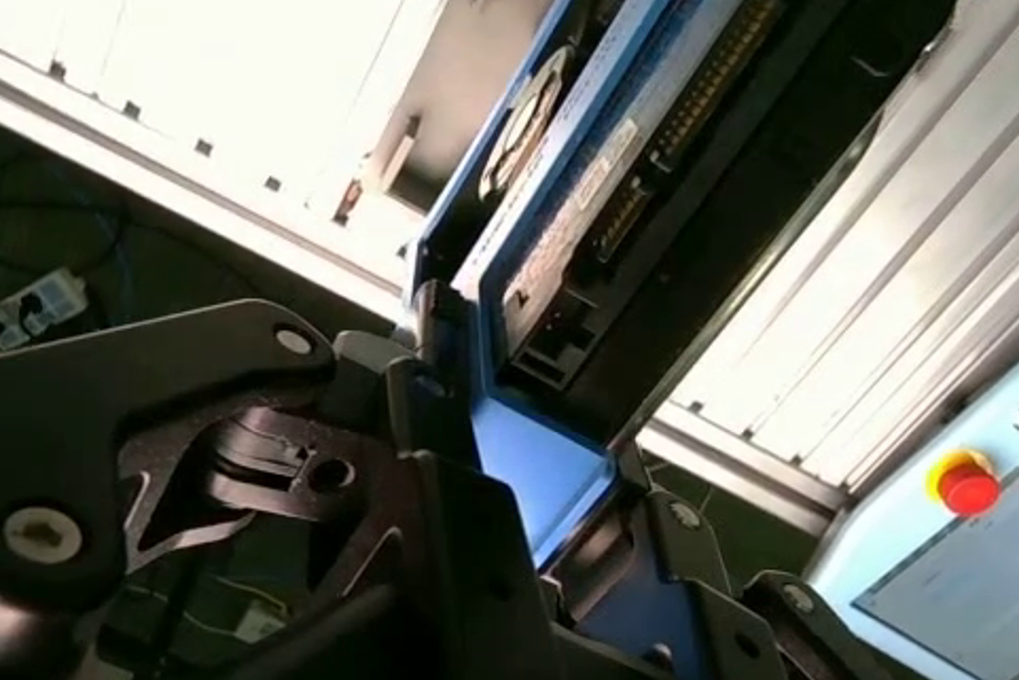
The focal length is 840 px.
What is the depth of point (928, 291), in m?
0.469
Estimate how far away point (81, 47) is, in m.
0.417
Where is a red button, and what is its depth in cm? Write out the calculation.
Location: (969, 486)
Endpoints: (949, 470), (988, 509)
Apparent size = sqrt((988 - 949)^2 + (509 - 470)^2) = 55 px
Real size: about 3.0 cm
Distance from the camera = focal length * real size / apparent size = 840 * 3.0 / 55 = 45.8 cm
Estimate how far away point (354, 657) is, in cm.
7.8
